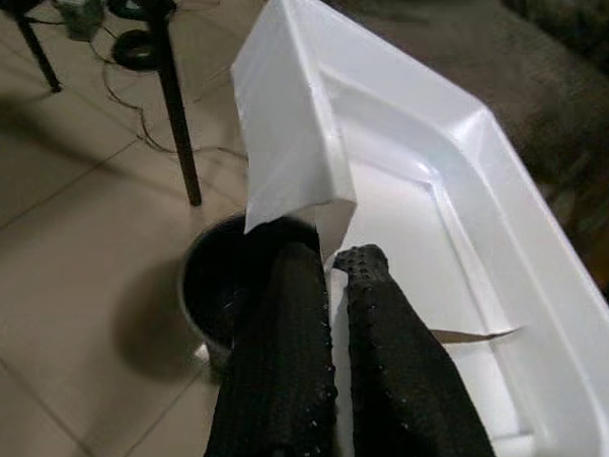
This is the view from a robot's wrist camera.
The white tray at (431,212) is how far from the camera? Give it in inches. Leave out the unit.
8.1

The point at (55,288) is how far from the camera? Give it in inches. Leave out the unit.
33.8

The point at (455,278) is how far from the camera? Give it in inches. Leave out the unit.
7.4

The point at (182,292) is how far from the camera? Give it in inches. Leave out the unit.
22.8

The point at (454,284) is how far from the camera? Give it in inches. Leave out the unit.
7.2

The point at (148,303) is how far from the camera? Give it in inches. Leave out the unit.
33.9

